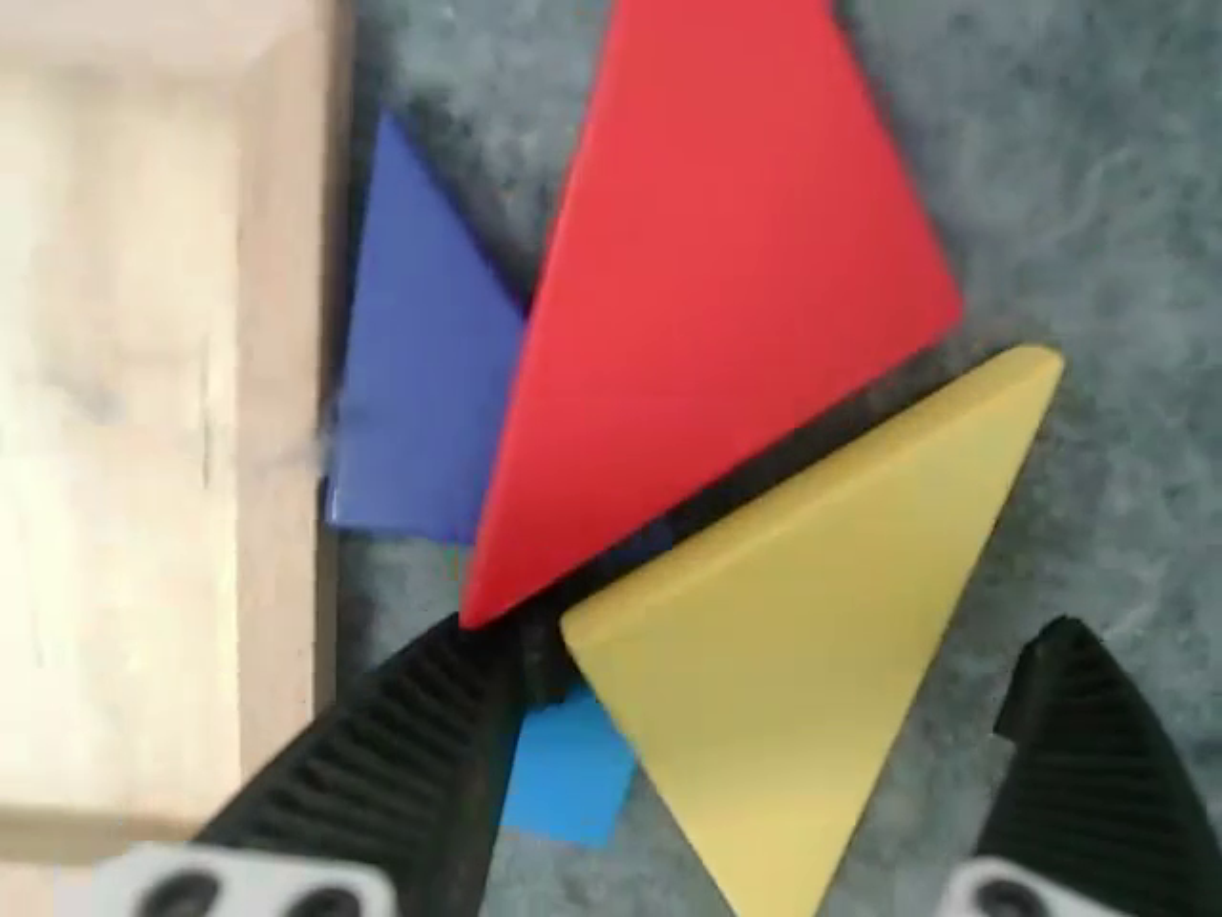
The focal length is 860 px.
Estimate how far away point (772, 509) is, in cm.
10.9
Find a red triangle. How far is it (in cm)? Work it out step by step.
Pixel: (745, 262)
Edges: (541, 285), (874, 378)
Apparent size = √((874 - 541)² + (378 - 285)²) = 346 px
True size ≈ 4.3 cm
Distance from the camera = focal length · true size / apparent size = 860 · 4.3 / 346 = 10.7 cm
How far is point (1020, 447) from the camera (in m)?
0.109
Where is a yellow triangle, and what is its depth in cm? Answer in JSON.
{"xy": [757, 660], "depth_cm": 11.2}
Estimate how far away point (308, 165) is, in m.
0.102
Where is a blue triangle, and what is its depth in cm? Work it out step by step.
Pixel: (434, 339)
Edges: (352, 319), (520, 343)
Apparent size = √((520 - 352)² + (343 - 319)²) = 170 px
True size ≈ 2.1 cm
Distance from the camera = focal length · true size / apparent size = 860 · 2.1 / 170 = 10.6 cm
